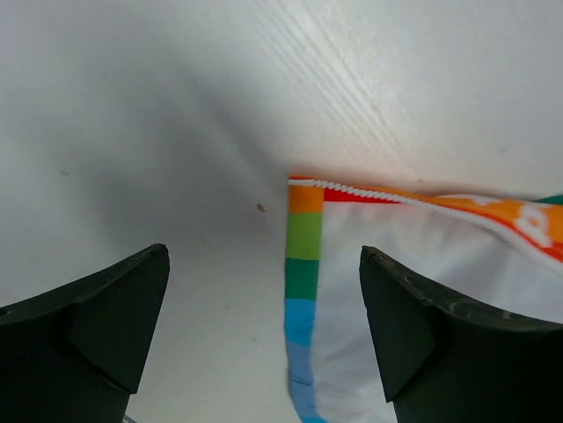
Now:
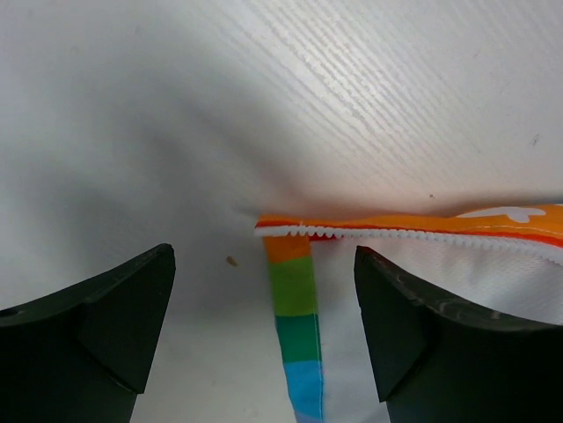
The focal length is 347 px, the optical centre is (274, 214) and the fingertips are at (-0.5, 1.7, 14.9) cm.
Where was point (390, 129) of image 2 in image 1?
[397, 124]
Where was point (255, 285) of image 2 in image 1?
[275, 230]
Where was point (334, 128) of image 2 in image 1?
[356, 116]
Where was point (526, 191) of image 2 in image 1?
[490, 187]
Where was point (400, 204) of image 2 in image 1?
[397, 183]
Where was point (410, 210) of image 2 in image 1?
[403, 188]
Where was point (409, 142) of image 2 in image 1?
[410, 137]
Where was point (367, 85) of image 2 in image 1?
[386, 87]
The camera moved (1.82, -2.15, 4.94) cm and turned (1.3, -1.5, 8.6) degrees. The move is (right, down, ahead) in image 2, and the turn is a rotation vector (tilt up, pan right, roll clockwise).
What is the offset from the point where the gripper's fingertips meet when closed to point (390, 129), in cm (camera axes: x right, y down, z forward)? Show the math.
Same point in image 1: (397, 124)
Lens distortion: small
With the camera's turn undone = (397, 124) rotated by (-1.3, 1.5, -8.6) degrees = (392, 113)
Disparity in y = 113 − 129 = -16 px
Pixels from centre = 113 − 214 = -101 px
Depth = (focal length × move down − pixels from centre × move ahead) / disparity = (347 × (-2.15) − (-101) × 4.94) / (-16) = (-746.05 − (-498.94)) / (-16) = -247.11 / (-16) = 15.4 cm
Right of the camera = (x − centre x) × depth / focal length = (390 − 274) × 15.4 / 347 = 5.1 cm
Down from the camera = (y − centre y) × depth / focal length = (129 − 214) × 15.4 / 347 = -3.8 cm
Offset = (right, down, depth) − fingertips = (5.1, -3.8, 15.4) − (-0.5, 1.7, 14.9) = (5.6, -5.5, 0.5) cm
Between the fingers? no
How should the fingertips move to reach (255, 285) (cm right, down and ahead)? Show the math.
Same point in image 1: (275, 230)
Lens distortion: small
With the camera's turn undone = (275, 230) rotated by (-1.3, 1.5, -8.6) degrees = (287, 237)
Disparity in y = 237 − 285 = -48 px
Pixels from centre = 237 − 214 = 23 px
Depth = (focal length × move down − pixels from centre × move ahead) / disparity = (347 × (-2.15) − 23 × 4.94) / (-48) = (-746.05 − 113.62) / (-48) = -859.67 / (-48) = 17.9 cm
Right of the camera = (x − centre x) × depth / focal length = (255 − 274) × 17.9 / 347 = -1.0 cm
Down from the camera = (y − centre y) × depth / focal length = (285 − 214) × 17.9 / 347 = 3.7 cm
Offset = (right, down, depth) − fingertips = (-1.0, 3.7, 17.9) − (-0.5, 1.7, 14.9) = (-0.5, 2.0, 3.0) cm
Between the fingers? no
